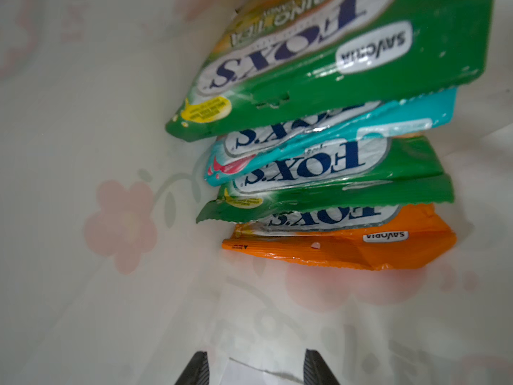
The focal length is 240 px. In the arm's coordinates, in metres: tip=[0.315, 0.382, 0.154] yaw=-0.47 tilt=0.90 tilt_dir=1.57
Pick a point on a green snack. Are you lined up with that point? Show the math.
Green snack: at (306, 54)
Where the gripper would land if lowered straight down: (295, 348)
Gap right in the picture ≈ 0.036 m
Gap up in the picture ≈ 0.113 m
Picture right, in the arm's axes = (cos(yaw), sin(yaw)) = (cos(-0.47), sin(-0.47)) = (0.892, -0.453)
Picture up, in the arm's axes = (-sin(yaw), cos(yaw)) = (0.453, 0.892)
Move = gap right · picture right + gap up · picture up = 0.036 · (0.892, -0.453) + 0.113 · (0.453, 0.892) = (0.083, 0.084) m
New position = tip + move = (0.315, 0.382) + (0.083, 0.084) = (0.398, 0.466) m
Length of the move = √(0.083² + 0.084²) = 0.118 m
Lined up (within 0.02 m)? 0.118 ≥ 0.02, so no
